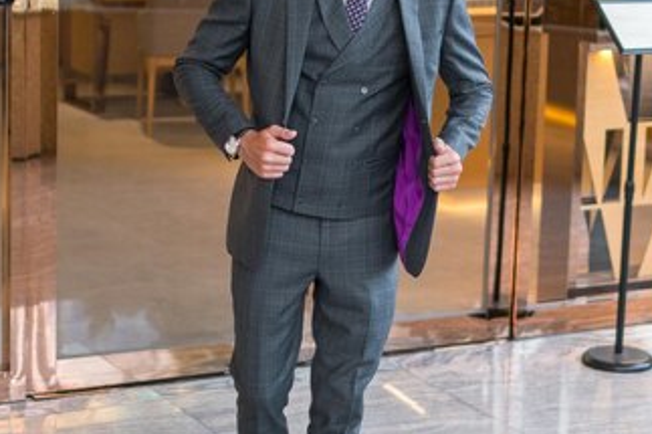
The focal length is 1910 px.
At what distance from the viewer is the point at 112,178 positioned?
6.27 meters

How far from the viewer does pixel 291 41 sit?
4.16 metres

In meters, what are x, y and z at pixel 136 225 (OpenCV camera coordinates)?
(-0.63, 0.03, 6.34)

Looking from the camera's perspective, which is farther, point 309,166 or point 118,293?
point 118,293

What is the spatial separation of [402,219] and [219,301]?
241 centimetres

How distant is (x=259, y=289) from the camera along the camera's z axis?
14.1 feet

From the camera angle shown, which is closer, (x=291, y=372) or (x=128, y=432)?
(x=291, y=372)

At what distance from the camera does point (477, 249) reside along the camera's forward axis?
7045 mm

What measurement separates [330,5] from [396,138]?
0.34m

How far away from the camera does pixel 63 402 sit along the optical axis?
615 centimetres

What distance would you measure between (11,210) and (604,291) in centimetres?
244

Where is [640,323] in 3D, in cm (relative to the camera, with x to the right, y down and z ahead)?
(122, 41, 738)

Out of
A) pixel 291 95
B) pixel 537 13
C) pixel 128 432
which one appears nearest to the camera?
pixel 291 95

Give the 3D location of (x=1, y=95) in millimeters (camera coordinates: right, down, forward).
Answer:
(-1010, -377, 5945)

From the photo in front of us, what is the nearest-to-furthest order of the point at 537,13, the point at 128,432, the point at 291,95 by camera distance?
the point at 291,95 < the point at 128,432 < the point at 537,13

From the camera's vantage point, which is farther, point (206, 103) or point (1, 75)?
point (1, 75)

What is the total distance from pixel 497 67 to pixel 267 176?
2962 millimetres

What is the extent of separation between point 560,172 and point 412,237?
115 inches

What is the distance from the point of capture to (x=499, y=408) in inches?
246

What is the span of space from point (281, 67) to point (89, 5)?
2.03 m

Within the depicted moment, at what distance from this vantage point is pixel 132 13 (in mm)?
6193

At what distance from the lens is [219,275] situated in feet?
21.4

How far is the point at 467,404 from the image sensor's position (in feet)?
20.6
